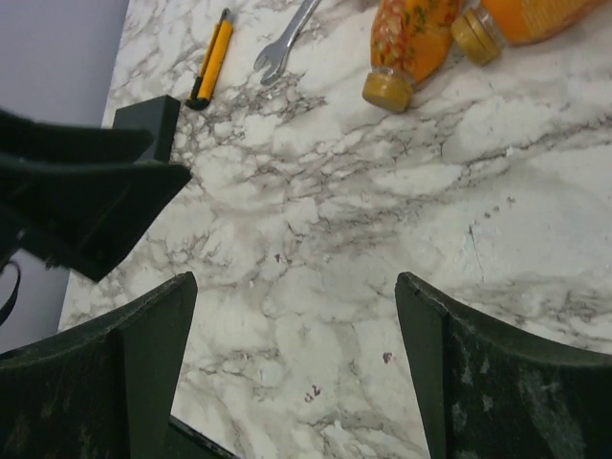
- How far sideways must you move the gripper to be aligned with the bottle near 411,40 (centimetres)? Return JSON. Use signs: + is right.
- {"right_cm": 8.8}
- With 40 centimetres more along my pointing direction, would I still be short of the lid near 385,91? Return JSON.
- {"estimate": false}
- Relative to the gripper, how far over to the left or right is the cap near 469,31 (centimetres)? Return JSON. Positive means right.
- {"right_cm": 12.5}
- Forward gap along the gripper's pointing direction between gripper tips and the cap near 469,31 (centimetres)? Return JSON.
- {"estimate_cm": 20.7}
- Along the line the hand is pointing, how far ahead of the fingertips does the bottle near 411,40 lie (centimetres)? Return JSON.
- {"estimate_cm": 22.2}
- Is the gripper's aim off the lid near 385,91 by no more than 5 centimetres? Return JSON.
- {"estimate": false}
